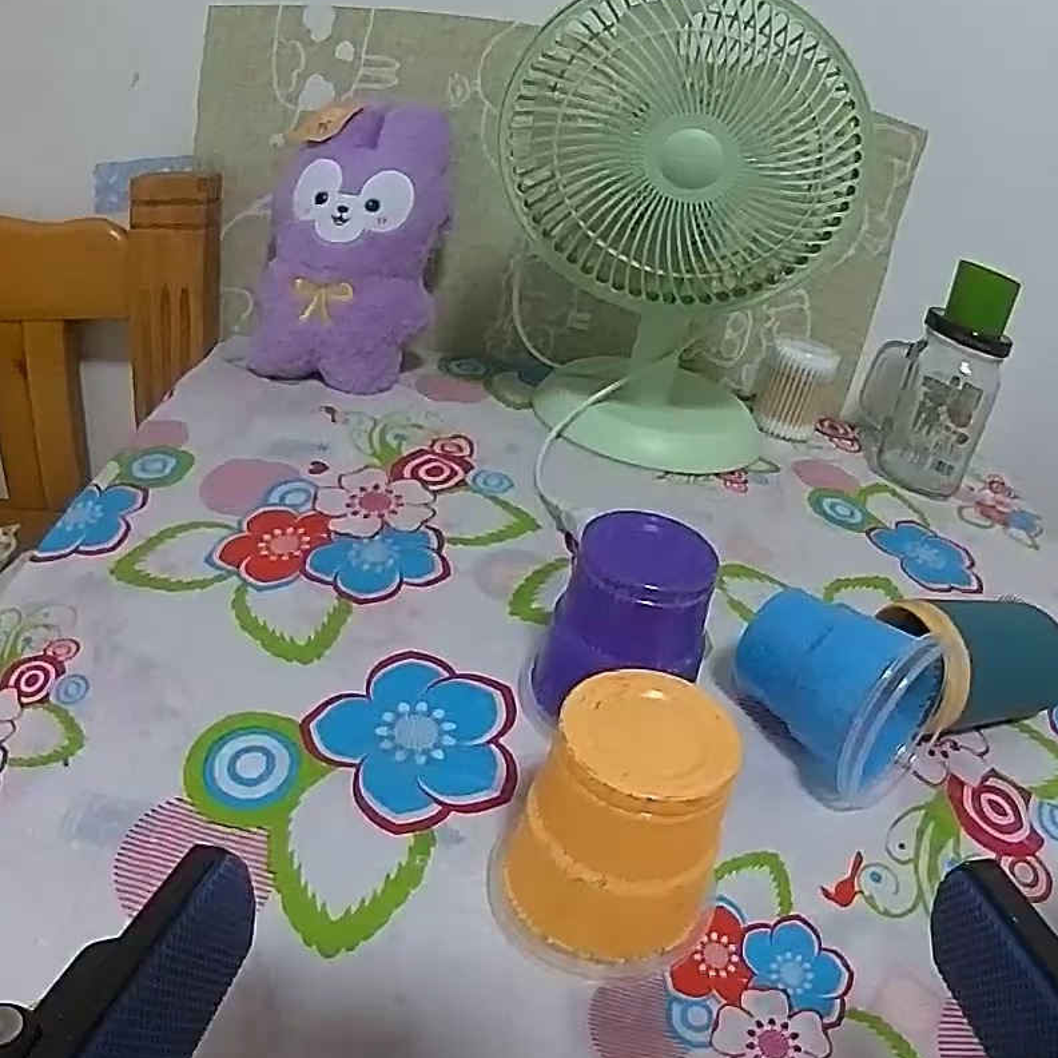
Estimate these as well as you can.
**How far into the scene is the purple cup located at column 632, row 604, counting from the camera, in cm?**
29.3 cm.

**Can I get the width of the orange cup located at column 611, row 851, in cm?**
5.8 cm.

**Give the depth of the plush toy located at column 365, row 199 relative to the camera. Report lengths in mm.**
515 mm.

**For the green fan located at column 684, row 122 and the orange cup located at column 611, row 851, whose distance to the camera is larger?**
The green fan.

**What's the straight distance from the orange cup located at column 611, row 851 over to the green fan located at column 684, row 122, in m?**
0.373 m.

